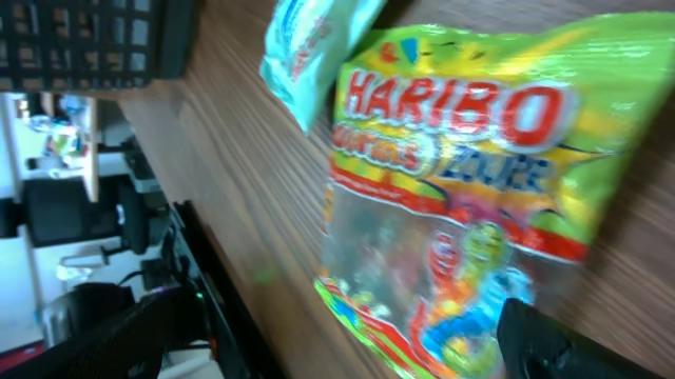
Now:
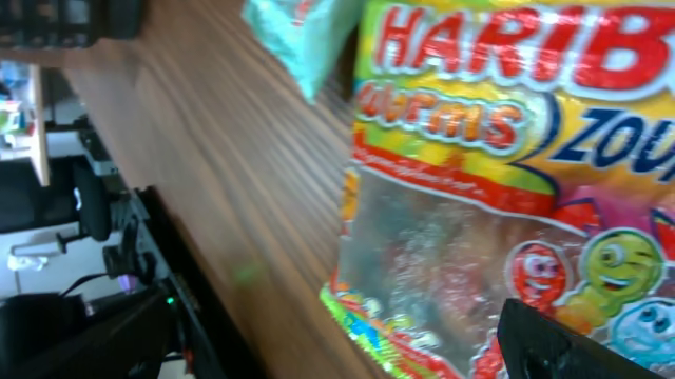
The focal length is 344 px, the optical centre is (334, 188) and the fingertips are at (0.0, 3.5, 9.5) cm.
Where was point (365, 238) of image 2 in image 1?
[338, 235]
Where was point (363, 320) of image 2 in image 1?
[341, 300]
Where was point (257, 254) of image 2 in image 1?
[270, 255]
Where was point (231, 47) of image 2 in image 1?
[252, 89]
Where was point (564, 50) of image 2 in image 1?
[443, 107]
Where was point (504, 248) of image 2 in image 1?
[423, 239]
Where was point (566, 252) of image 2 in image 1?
[457, 239]
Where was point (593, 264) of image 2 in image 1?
[470, 247]
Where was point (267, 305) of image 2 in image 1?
[277, 298]
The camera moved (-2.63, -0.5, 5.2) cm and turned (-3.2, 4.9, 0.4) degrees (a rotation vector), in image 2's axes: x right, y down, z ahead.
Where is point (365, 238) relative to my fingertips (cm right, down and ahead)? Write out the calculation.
Match in image 1: (338, 235)
Lens distortion: small
Without the rotation = (338, 235) rotated by (3.2, -4.9, -0.4) degrees = (309, 216)
Parallax in x = 309 − 365 = -56 px
Pixels from centre = 309 − 334 = -25 px
Depth = (focal length × move right − pixels from centre × move ahead) / parallax = (344 × (-2.63) − (-25) × 5.2) / (-56) = (-904.72 − (-130)) / (-56) = -774.72 / (-56) = 13.8 cm
Right of the camera = (x − centre x) × depth / focal length = (365 − 334) × 13.8 / 344 = 1.2 cm
Down from the camera = (y − centre y) × depth / focal length = (238 − 188) × 13.8 / 344 = 2.0 cm
Offset = (right, down, depth) − fingertips = (1.2, 2.0, 13.8) − (0.0, 3.5, 9.5) = (1.2, -1.5, 4.3) cm
Between the fingers? no
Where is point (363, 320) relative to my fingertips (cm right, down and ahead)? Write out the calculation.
Match in image 1: (341, 300)
Lens distortion: small
Without the rotation = (341, 300) rotated by (3.2, -4.9, -0.4) degrees = (312, 279)
Parallax in x = 312 − 363 = -51 px
Pixels from centre = 312 − 334 = -22 px
Depth = (focal length × move right − pixels from centre × move ahead) / parallax = (344 × (-2.63) − (-22) × 5.2) / (-51) = (-904.72 − (-114.4)) / (-51) = -790.32 / (-51) = 15.5 cm
Right of the camera = (x − centre x) × depth / focal length = (363 − 334) × 15.5 / 344 = 1.3 cm
Down from the camera = (y − centre y) × depth / focal length = (320 − 188) × 15.5 / 344 = 5.9 cm
Offset = (right, down, depth) − fingertips = (1.3, 5.9, 15.5) − (0.0, 3.5, 9.5) = (1.3, 2.4, 6.0) cm
Between the fingers? no
